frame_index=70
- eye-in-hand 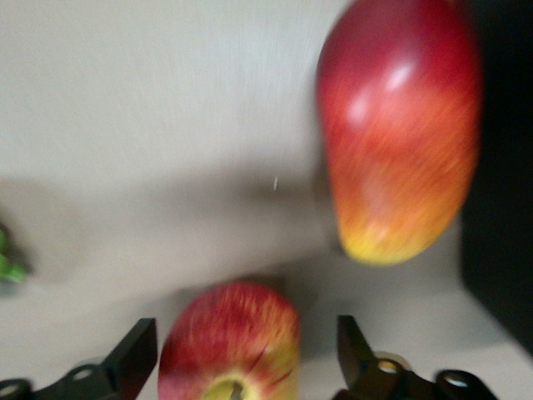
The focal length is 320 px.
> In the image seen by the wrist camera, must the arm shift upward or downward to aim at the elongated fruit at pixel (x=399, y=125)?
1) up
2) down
1
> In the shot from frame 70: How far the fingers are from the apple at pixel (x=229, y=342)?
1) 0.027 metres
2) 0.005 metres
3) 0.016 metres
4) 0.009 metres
1
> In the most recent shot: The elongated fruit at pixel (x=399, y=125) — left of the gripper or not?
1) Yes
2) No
2
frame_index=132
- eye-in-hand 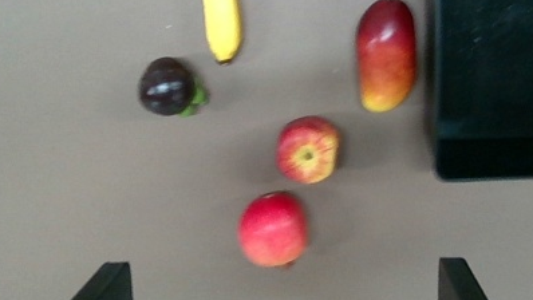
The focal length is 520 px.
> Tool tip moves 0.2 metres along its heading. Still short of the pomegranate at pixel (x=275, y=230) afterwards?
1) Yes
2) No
1
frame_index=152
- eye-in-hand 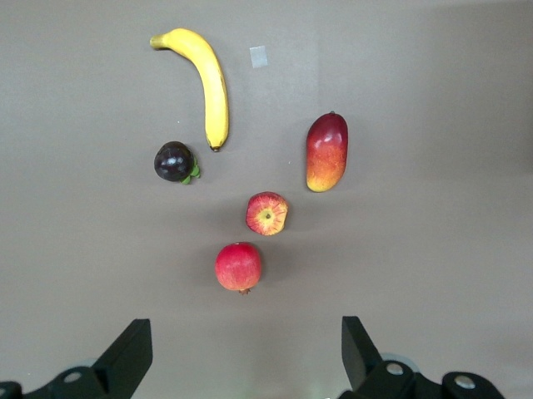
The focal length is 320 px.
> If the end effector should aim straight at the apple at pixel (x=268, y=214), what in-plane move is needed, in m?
0.008 metres to the right, 0.016 metres up
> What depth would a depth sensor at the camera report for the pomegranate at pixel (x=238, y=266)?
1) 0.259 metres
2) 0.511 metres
2
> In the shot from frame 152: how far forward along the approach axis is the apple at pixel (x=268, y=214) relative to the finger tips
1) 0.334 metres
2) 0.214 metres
1
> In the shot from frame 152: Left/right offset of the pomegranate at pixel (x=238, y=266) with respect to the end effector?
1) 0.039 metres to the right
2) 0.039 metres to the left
2
